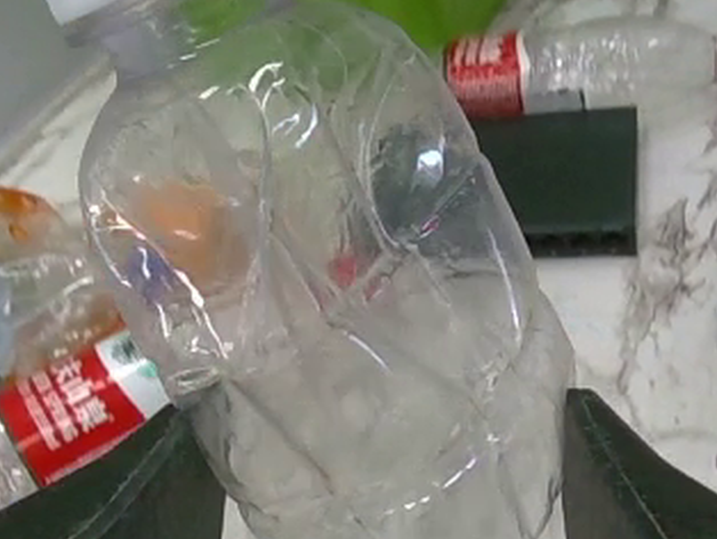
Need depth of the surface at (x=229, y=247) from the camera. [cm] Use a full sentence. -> Looking through the camera, the surface at (x=229, y=247) is about 11.2 centimetres away.
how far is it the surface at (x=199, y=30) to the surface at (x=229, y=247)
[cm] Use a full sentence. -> The actual distance between the surface at (x=199, y=30) and the surface at (x=229, y=247) is close to 2.7 centimetres.
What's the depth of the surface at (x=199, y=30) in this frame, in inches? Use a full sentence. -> Seen from the camera, the surface at (x=199, y=30) lies at a depth of 4.4 inches.
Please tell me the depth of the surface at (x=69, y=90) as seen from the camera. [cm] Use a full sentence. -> The distance from the camera to the surface at (x=69, y=90) is 76.4 centimetres.
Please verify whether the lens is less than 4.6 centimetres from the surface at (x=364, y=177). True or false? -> false
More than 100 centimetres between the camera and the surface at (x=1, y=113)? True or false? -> false
